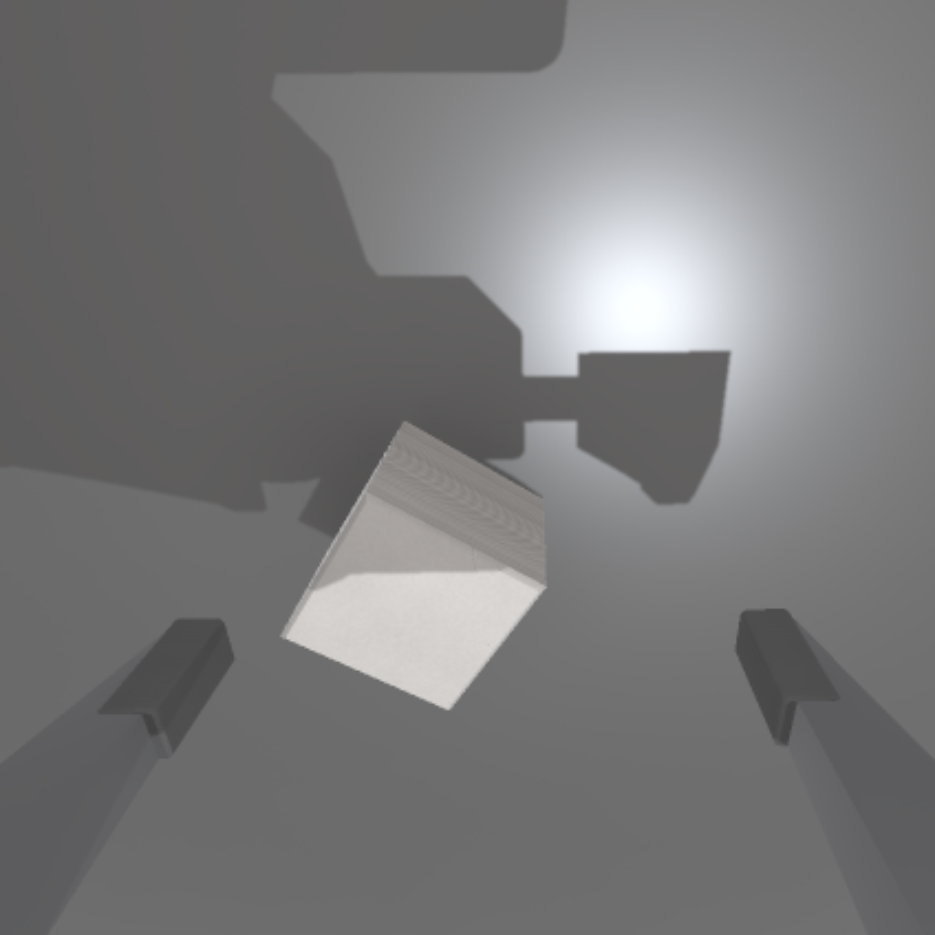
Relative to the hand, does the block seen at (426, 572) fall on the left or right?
left

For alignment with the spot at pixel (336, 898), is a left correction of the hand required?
yep

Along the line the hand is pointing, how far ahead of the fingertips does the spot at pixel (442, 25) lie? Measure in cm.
4.2 cm

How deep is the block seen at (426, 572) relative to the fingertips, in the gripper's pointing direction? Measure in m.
0.007 m

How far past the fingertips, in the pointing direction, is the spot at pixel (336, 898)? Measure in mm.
45 mm

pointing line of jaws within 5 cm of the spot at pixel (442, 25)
nope

